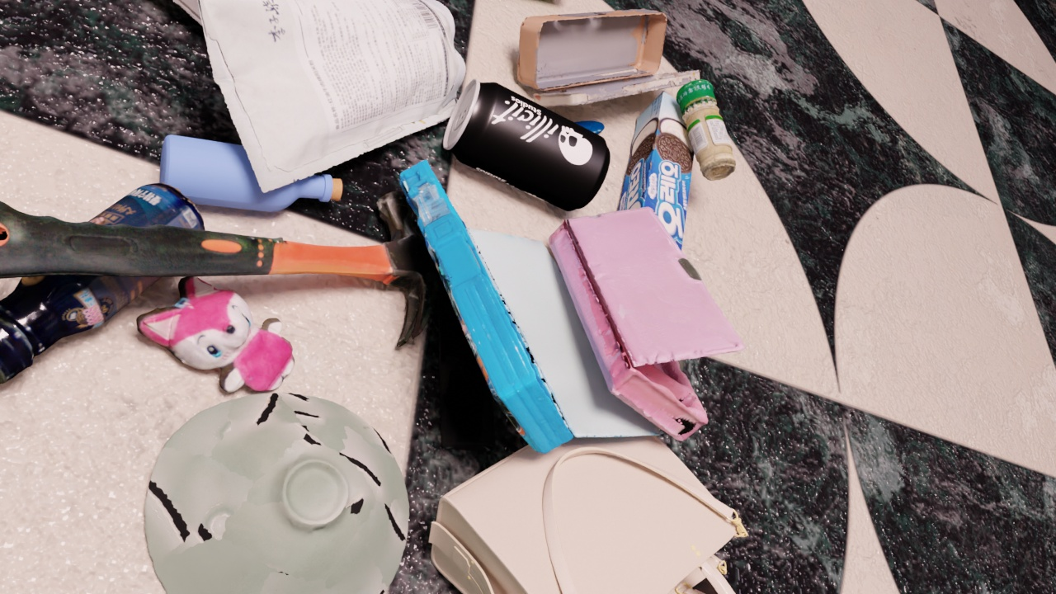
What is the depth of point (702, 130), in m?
0.80
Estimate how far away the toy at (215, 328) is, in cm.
52.2
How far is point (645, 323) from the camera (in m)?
0.57
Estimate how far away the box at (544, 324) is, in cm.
59.3
